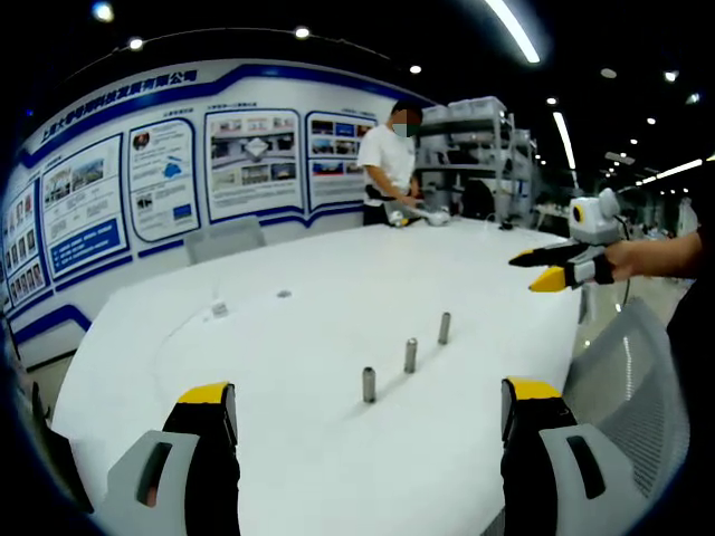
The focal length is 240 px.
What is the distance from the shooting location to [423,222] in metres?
1.497

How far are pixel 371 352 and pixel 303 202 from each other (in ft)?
7.198

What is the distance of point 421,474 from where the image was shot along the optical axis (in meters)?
0.172

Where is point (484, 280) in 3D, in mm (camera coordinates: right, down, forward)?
(339, 19, 609)

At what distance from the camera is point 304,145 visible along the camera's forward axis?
6.844 feet

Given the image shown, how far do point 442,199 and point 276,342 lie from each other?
8.323 ft

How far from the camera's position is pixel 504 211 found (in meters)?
1.988

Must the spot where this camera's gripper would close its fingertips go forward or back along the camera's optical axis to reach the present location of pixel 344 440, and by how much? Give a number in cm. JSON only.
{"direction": "forward", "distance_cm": 10.4}

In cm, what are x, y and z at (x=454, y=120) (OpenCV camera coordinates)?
(97.2, -166.3, 203.0)

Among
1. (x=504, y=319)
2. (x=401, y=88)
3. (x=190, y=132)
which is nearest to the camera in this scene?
(x=504, y=319)

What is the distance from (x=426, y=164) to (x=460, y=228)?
5.540ft

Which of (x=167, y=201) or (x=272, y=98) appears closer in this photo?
(x=167, y=201)

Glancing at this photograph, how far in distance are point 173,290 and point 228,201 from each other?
1517mm

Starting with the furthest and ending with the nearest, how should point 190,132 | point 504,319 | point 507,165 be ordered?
1. point 507,165
2. point 190,132
3. point 504,319

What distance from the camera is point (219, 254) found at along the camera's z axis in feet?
3.193

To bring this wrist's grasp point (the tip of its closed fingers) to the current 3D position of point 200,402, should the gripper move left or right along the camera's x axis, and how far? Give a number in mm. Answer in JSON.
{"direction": "left", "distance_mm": 71}

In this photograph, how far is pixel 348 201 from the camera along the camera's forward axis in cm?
260.7

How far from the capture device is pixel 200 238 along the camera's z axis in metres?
0.896

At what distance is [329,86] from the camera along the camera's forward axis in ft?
6.497

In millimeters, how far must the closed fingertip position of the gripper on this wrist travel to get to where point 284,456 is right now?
187

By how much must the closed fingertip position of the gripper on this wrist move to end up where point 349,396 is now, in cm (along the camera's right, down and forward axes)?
(-2.3, 10.4, 16.7)

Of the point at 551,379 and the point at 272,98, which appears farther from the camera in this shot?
the point at 272,98

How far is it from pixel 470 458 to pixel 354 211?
270.2cm

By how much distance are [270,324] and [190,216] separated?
186.6 cm

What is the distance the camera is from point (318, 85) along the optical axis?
1911 mm

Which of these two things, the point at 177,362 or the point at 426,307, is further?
the point at 426,307

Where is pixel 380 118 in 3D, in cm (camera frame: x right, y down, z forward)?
(20.4, -194.5, 250.8)
